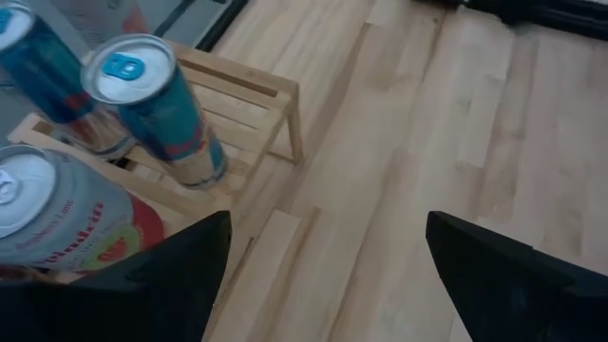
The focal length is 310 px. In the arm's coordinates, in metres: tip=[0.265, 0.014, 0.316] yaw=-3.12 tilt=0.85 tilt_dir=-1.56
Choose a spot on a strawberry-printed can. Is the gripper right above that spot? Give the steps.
Strawberry-printed can: pixel (57, 223)
Going straight down, the gripper lands at: (312, 309)
Error right in the image ≈ -0.143 m
Error up in the image ≈ 0.018 m
Image right, in the arm's axes = (cos(yaw), sin(yaw)) = (cos(-3.12), sin(-3.12)) = (-1.000, -0.022)
Image up, in the arm's axes = (-sin(yaw), cos(yaw)) = (0.022, -1.000)
Move = error right · image right + error up · image up = -0.143 · (-1.000, -0.022) + 0.018 · (0.022, -1.000) = (0.143, -0.015) m
New position = tip + move = (0.265, 0.014) + (0.143, -0.015) = (0.408, -0.001) m
Distance to move = √(0.143² + (-0.015)²) = 0.144 m
Lined up (within 0.02 m)? 0.144 ≥ 0.02, so no
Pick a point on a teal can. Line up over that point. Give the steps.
Teal can: pixel (152, 104)
Going straight down, the gripper lands at: (312, 309)
Error right in the image ≈ -0.100 m
Error up in the image ≈ 0.086 m
Image right, in the arm's axes = (cos(yaw), sin(yaw)) = (cos(-3.12), sin(-3.12)) = (-1.000, -0.022)
Image up, in the arm's axes = (-sin(yaw), cos(yaw)) = (0.022, -1.000)
Move = error right · image right + error up · image up = -0.100 · (-1.000, -0.022) + 0.086 · (0.022, -1.000) = (0.102, -0.084) m
New position = tip + move = (0.265, 0.014) + (0.102, -0.084) = (0.367, -0.070) m
Distance to move = √(0.102² + (-0.084)²) = 0.132 m
Lined up before moving (within 0.02 m)? 0.132 ≥ 0.02, so no
